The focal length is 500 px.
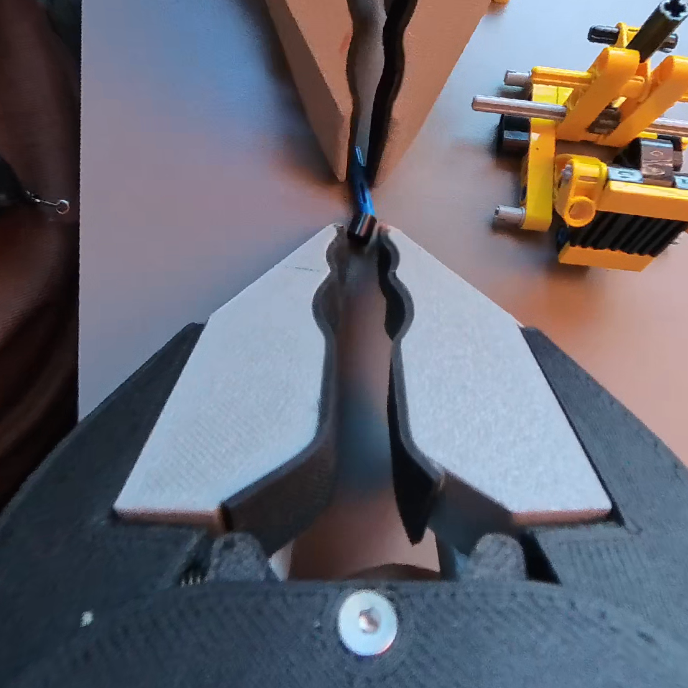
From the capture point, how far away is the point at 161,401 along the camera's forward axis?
0.082 meters

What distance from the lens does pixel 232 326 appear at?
9.7cm

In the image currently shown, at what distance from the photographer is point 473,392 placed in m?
0.082

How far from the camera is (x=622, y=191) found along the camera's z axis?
110mm

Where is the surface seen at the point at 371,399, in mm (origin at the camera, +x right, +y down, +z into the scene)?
(8, 14, 147)

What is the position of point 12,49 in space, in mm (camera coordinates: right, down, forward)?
(-147, -132, 213)

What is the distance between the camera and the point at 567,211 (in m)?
0.118

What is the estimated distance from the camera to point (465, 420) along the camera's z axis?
78 millimetres

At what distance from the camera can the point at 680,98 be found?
0.126 meters

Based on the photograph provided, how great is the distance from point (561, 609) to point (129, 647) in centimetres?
4.3

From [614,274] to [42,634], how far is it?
15.6 cm

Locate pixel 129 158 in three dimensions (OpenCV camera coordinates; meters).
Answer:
(-0.068, -0.060, 0.156)

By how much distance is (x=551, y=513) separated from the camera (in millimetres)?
66

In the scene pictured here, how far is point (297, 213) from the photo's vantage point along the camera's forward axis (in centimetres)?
15.3
